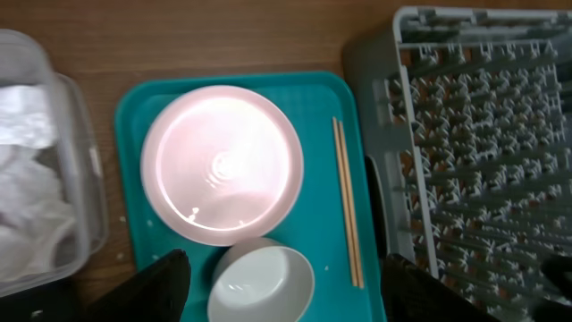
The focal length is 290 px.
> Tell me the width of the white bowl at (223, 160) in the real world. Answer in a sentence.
My estimate is 7 inches.
